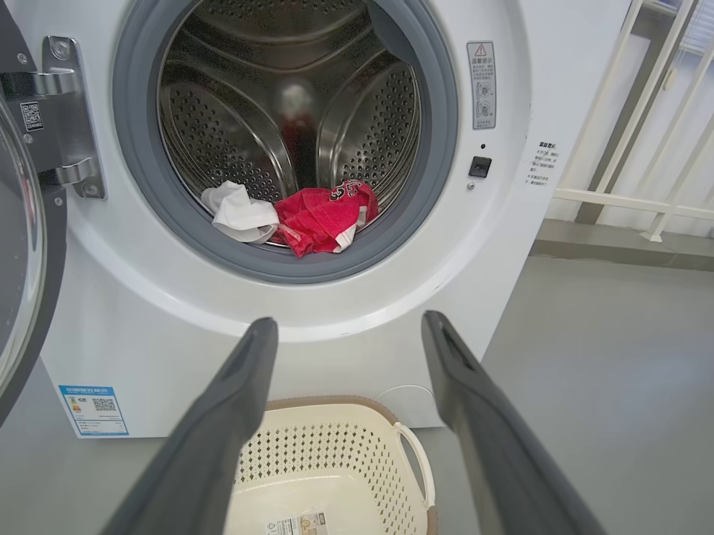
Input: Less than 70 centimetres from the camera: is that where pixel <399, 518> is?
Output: Yes
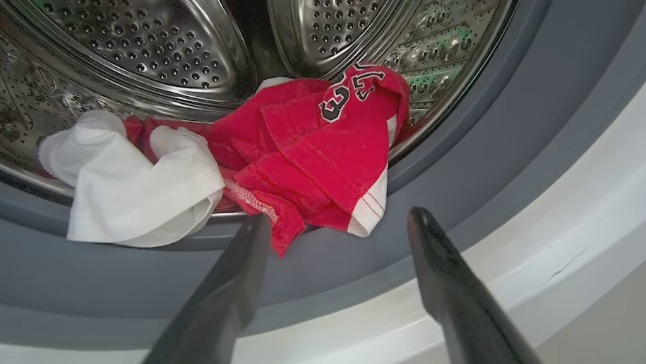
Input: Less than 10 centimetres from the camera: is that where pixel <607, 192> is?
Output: No
